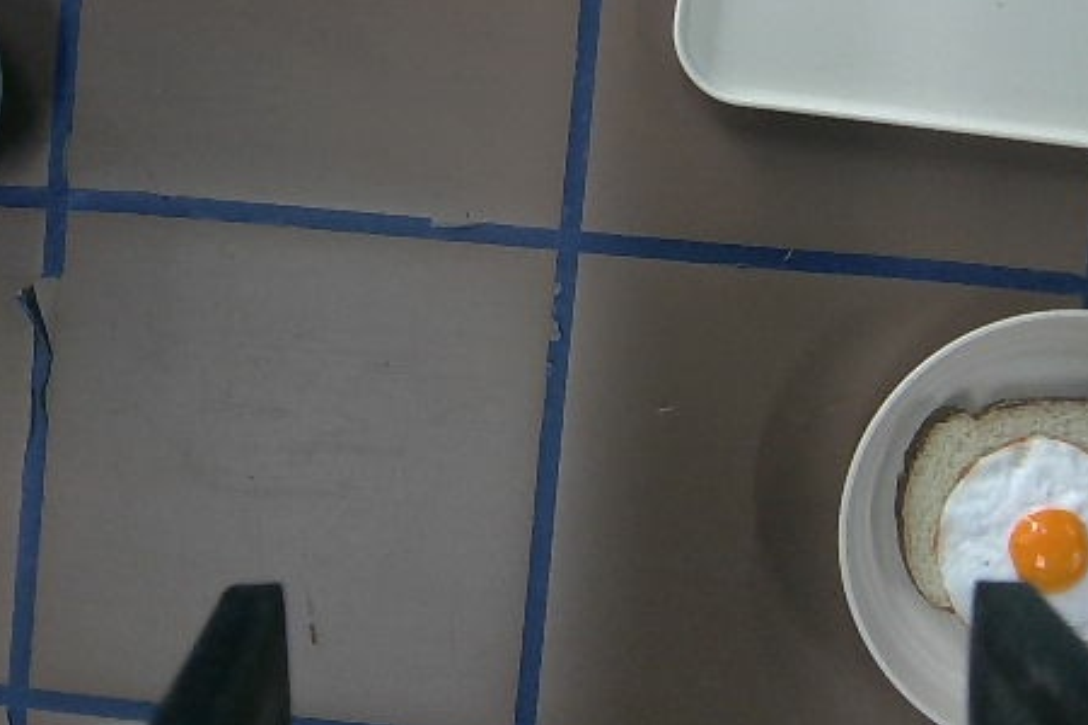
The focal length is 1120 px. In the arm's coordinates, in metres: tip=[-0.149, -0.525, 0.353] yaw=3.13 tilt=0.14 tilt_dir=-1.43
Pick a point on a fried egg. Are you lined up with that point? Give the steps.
Fried egg: at (1043, 513)
Where the gripper would land: (583, 357)
Error right in the picture ≈ 0.197 m
Error up in the picture ≈ -0.068 m
Picture right, in the arm's axes = (cos(yaw), sin(yaw)) = (cos(3.13), sin(3.13)) = (-1.000, 0.012)
Picture up, in the arm's axes = (-sin(yaw), cos(yaw)) = (-0.012, -1.000)
Move = error right × picture right + error up × picture up = 0.197 × (-1.000, 0.012) + (-0.068) × (-0.012, -1.000) = (-0.196, 0.070) m
Goal = tip + move = (-0.149, -0.525) + (-0.196, 0.070) = (-0.345, -0.455) m
Length of the move = √((-0.196)² + 0.070²) = 0.208 m
Lined up (within 0.02 m)? 0.208 ≥ 0.02, so no
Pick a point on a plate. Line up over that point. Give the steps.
Plate: at (1052, 351)
Where the gripper would land: (583, 357)
Error right in the picture ≈ 0.209 m
Error up in the picture ≈ 0.000 m
Picture right, in the arm's axes = (cos(yaw), sin(yaw)) = (cos(3.13), sin(3.13)) = (-1.000, 0.012)
Picture up, in the arm's axes = (-sin(yaw), cos(yaw)) = (-0.012, -1.000)
Move = error right × picture right + error up × picture up = 0.209 × (-1.000, 0.012) + 0.000 × (-0.012, -1.000) = (-0.209, 0.003) m
Goal = tip + move = (-0.149, -0.525) + (-0.209, 0.003) = (-0.358, -0.522) m
Length of the move = √((-0.209)² + 0.003²) = 0.209 m
Lined up to begin with (within 0.02 m)? 0.209 ≥ 0.02, so no
